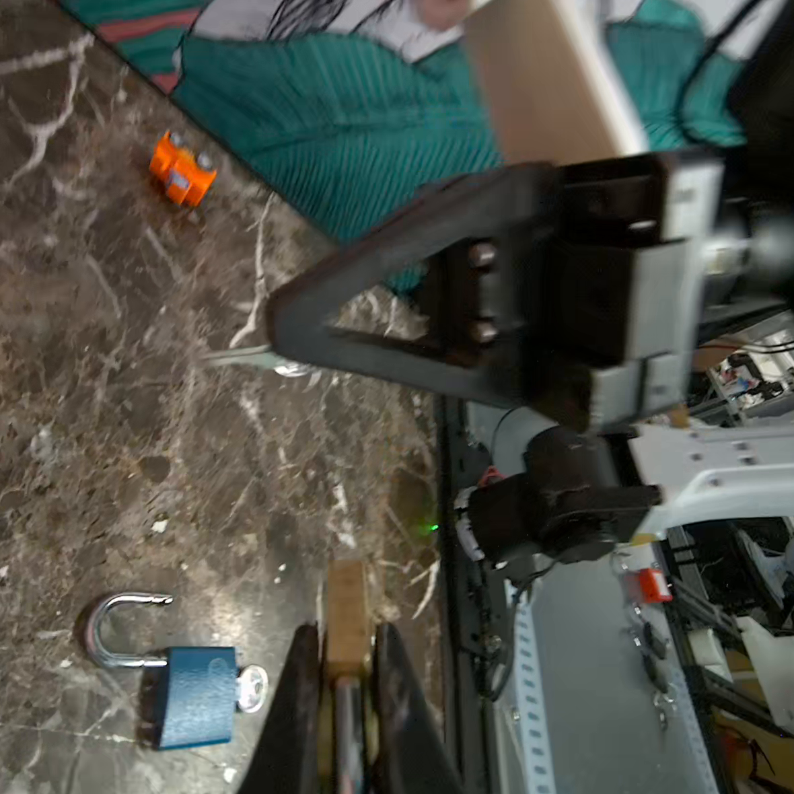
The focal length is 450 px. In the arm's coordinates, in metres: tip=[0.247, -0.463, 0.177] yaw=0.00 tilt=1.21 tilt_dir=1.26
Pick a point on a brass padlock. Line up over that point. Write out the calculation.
Brass padlock: pixel (347, 604)
Spot straight below the gripper: (105, 701)
Gap right in the image: about -0.007 m, after correcting for the viewing angle (in raw pixels, the point is right of the landing spot)
Gap up in the image: about 0.005 m
Image right, in the arm's axes = (cos(yaw), sin(yaw)) = (cos(0.00), sin(0.00)) = (1.000, 0.000)
Image up, in the arm's axes = (-sin(yaw), cos(yaw)) = (0.000, 1.000)
Move = gap right * image right + gap up * image up = -0.007 * (1.000, 0.000) + 0.005 * (0.000, 1.000) = (-0.007, 0.005) m
Goal = tip + move = (0.247, -0.463) + (-0.007, 0.005) = (0.240, -0.458) m
Distance to move = sqrt((-0.007)^2 + 0.005^2) = 0.009 m
Lined up to begin with (within 0.02 m)? 0.009 < 0.02, so yes
